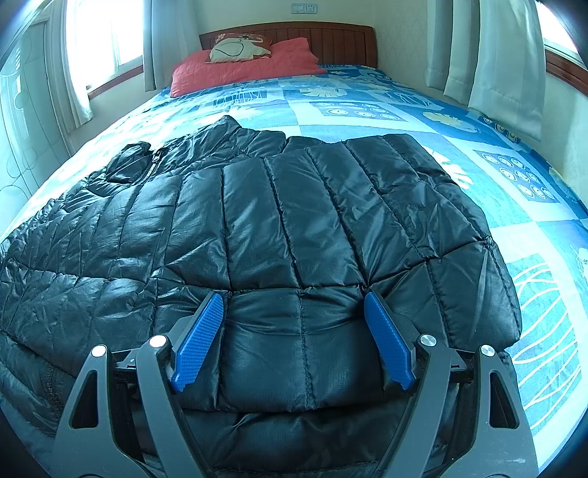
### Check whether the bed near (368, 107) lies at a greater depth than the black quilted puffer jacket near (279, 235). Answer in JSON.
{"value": true}

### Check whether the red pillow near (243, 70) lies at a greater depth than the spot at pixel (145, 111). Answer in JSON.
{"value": true}

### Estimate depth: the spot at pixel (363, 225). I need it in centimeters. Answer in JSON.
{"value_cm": 13}

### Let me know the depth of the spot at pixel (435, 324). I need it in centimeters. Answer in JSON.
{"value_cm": 8}

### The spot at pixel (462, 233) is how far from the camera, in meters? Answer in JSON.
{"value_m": 0.10}

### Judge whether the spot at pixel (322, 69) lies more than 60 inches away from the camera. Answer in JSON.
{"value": false}

